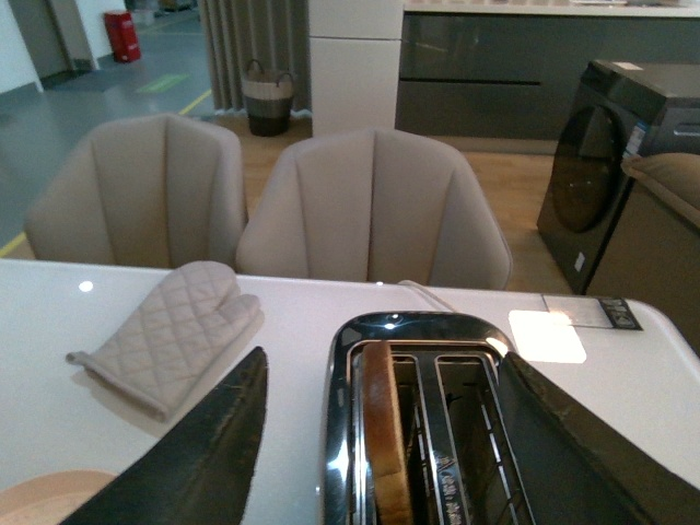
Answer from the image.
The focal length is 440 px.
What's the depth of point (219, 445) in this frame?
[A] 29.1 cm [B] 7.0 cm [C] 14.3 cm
[B] 7.0 cm
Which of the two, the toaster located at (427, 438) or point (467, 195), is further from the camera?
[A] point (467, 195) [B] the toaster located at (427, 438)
[A] point (467, 195)
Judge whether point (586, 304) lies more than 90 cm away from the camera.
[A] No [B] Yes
[A] No
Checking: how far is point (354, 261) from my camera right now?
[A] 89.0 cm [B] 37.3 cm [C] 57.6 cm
[A] 89.0 cm
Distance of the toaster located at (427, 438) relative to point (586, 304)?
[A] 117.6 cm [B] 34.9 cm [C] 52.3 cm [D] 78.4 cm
[C] 52.3 cm
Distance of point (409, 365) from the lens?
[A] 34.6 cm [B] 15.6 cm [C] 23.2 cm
[A] 34.6 cm
